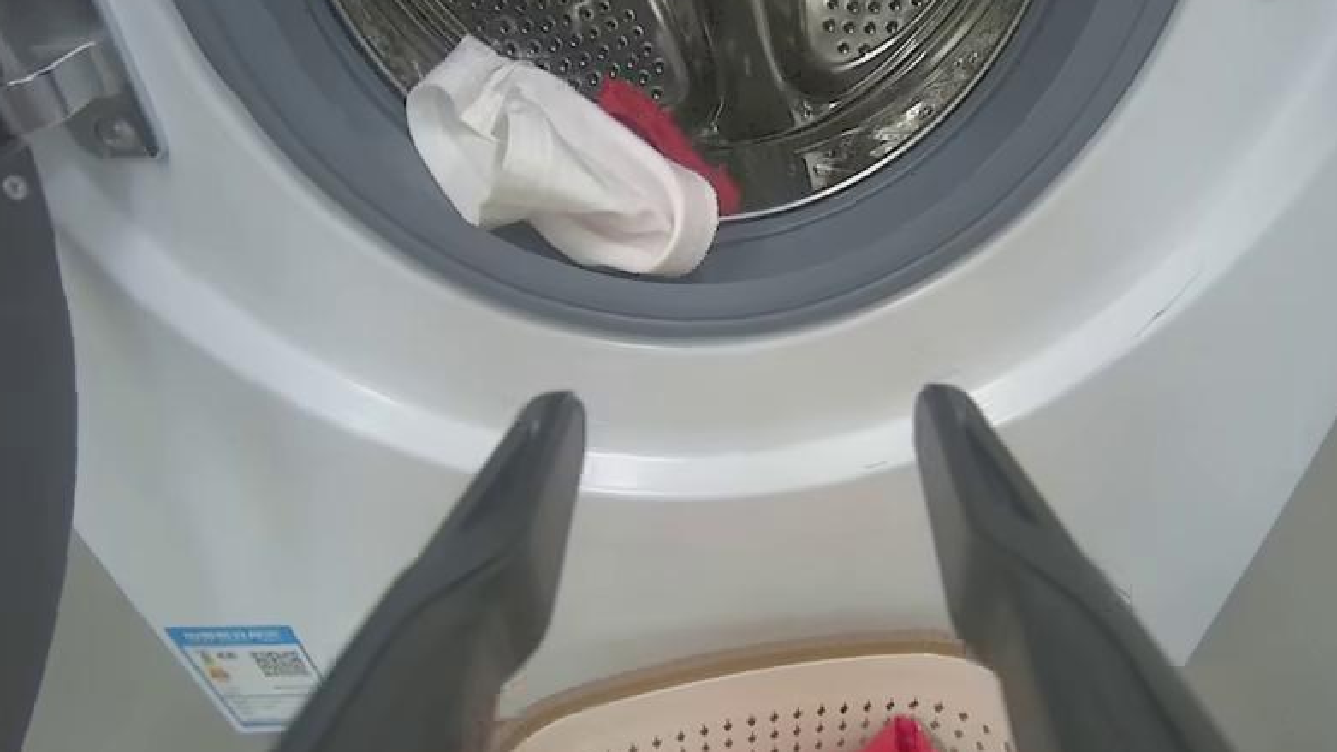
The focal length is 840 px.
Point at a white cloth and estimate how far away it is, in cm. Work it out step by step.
Position in the image: (560, 175)
Endpoints: (406, 99), (711, 242)
Size in the image = √((711 - 406)² + (242 - 99)²) = 337 px
Actual size ≈ 13.6 cm
Depth = focal length × actual size / size in the image = 840 × 13.6 / 337 = 33.9 cm
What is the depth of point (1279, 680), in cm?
55.6
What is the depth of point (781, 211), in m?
0.383
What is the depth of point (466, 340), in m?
0.355
